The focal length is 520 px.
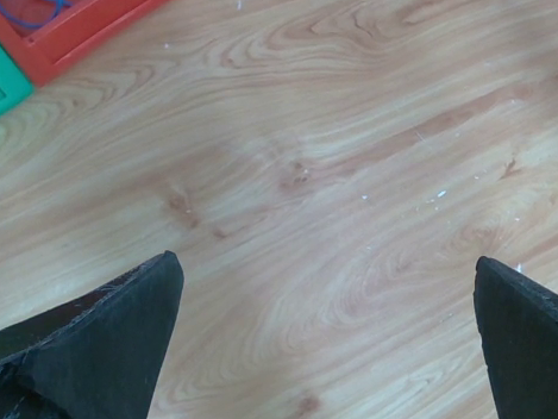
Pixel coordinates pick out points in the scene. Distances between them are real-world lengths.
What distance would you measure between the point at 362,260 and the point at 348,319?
47 millimetres

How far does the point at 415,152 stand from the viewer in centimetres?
41.9

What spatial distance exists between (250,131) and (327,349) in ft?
0.569

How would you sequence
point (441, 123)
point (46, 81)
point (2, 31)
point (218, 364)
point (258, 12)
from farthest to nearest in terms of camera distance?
point (441, 123)
point (258, 12)
point (218, 364)
point (46, 81)
point (2, 31)

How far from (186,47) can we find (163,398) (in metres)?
0.247

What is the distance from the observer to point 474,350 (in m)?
0.417

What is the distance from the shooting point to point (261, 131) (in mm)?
389

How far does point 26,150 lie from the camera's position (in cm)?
35.1

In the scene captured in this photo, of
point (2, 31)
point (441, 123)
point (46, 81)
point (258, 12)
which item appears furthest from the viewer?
point (441, 123)

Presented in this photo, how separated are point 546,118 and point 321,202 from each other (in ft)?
0.777

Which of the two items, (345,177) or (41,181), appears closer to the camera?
(41,181)

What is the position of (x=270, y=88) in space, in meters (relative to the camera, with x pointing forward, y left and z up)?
(0.394, 0.005, 0.092)

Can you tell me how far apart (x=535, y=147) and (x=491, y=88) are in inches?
2.68

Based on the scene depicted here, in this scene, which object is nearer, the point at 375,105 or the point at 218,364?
the point at 218,364

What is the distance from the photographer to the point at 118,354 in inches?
4.29

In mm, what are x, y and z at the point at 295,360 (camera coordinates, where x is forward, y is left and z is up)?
(381, -13, -111)

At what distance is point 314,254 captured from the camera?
39.1cm

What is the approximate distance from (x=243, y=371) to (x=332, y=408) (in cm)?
7.5

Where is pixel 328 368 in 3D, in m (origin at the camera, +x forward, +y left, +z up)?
(0.386, -0.038, -0.120)

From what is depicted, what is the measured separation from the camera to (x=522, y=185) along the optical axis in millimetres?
442

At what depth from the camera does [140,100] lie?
0.370 metres

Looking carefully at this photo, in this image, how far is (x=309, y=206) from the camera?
1.290ft

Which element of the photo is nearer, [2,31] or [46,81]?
[2,31]
